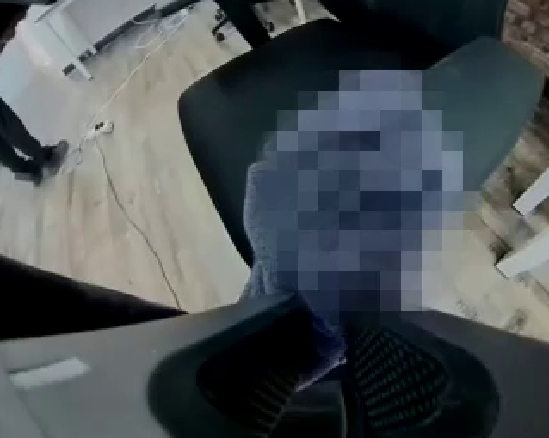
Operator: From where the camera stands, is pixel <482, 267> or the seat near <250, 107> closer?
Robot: seat near <250, 107>
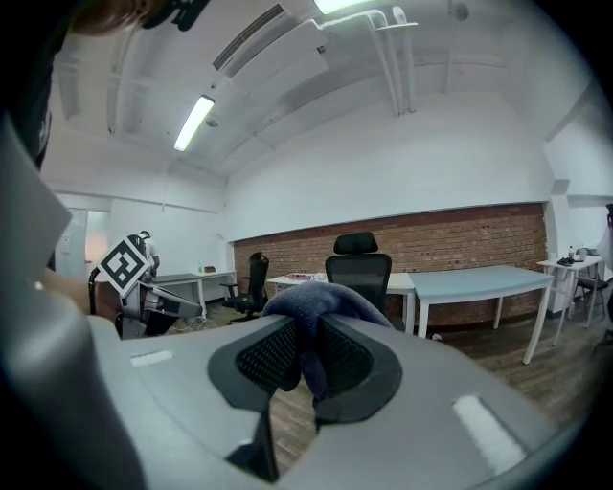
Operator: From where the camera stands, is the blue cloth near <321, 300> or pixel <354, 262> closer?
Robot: blue cloth near <321, 300>
